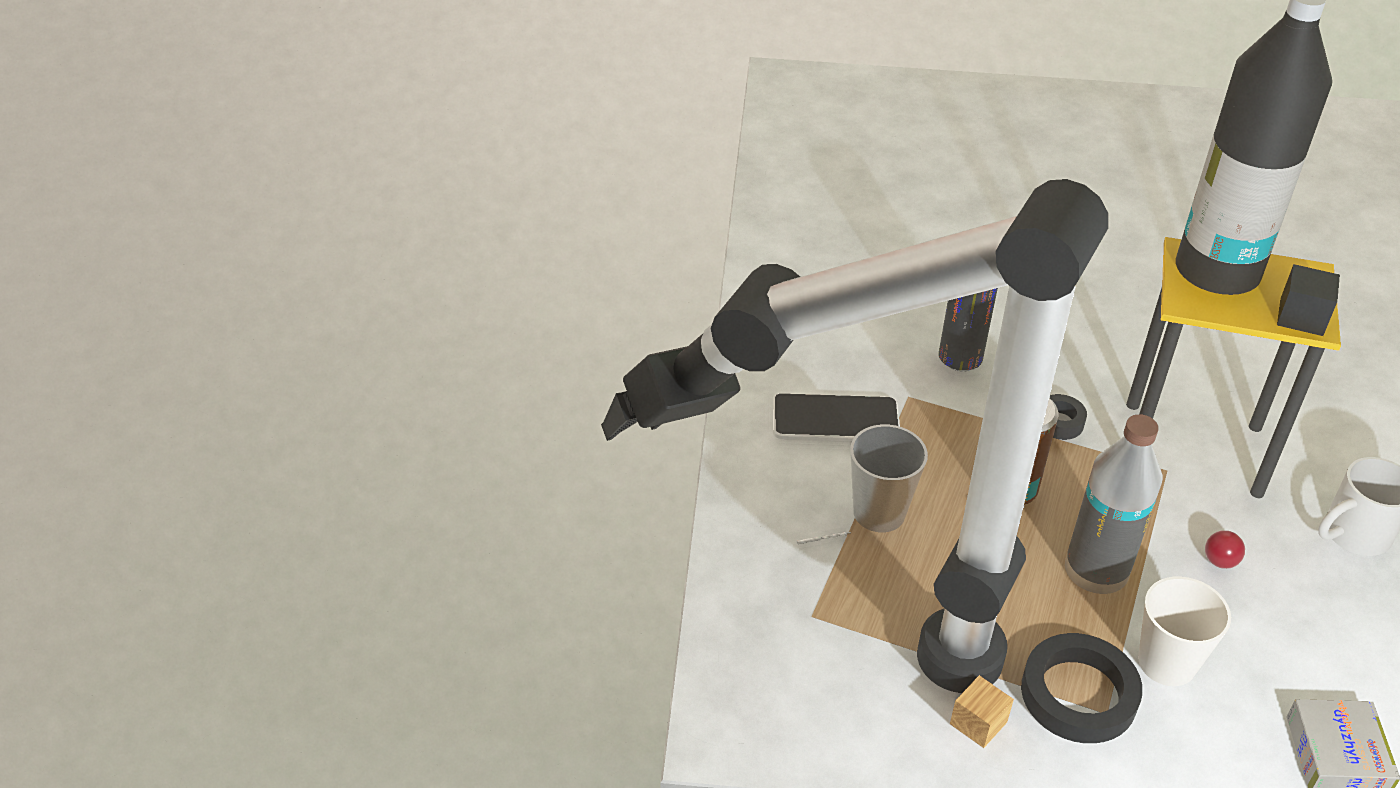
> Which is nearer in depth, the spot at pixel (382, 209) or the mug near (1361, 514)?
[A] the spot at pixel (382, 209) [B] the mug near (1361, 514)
B
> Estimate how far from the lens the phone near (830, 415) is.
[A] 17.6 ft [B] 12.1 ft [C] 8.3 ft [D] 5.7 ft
D
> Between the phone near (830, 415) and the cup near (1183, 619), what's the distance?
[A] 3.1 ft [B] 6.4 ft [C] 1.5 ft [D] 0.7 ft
C
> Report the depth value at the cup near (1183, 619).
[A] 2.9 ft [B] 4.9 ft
B
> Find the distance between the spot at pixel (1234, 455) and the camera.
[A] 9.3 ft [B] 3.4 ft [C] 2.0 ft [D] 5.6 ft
D
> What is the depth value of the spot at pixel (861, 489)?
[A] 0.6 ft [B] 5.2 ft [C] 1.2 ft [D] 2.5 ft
B
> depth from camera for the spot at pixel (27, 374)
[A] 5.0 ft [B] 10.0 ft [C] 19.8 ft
B
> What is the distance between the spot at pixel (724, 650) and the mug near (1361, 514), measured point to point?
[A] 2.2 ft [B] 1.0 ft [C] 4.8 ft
A
